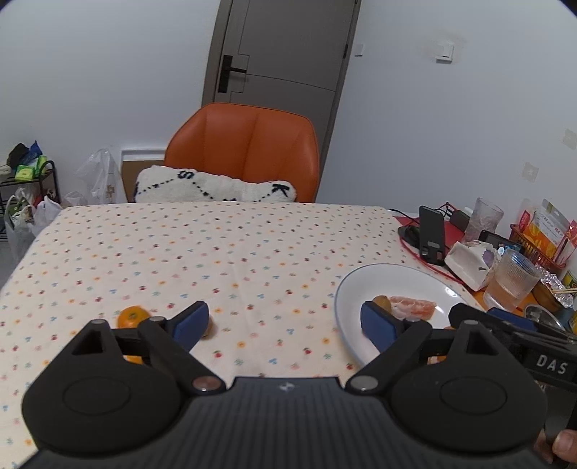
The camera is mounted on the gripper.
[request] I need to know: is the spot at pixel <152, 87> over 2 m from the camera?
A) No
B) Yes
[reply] A
